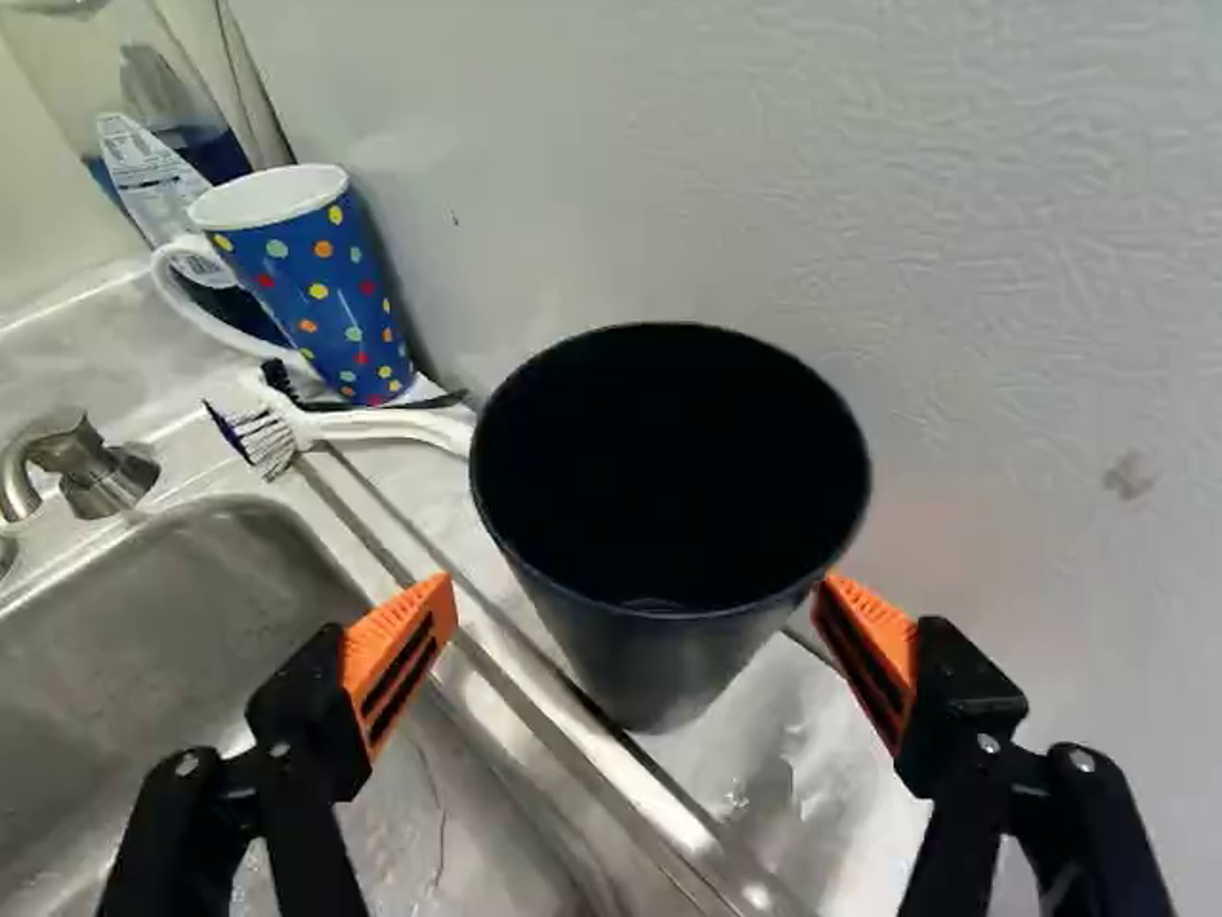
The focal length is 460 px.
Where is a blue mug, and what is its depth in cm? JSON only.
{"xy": [281, 230], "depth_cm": 24.5}
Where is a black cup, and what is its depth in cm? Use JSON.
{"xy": [673, 472], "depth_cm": 16.5}
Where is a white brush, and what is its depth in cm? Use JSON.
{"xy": [270, 434], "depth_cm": 29.2}
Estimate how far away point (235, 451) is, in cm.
33.0
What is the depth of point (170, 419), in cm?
35.1
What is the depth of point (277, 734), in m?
0.101
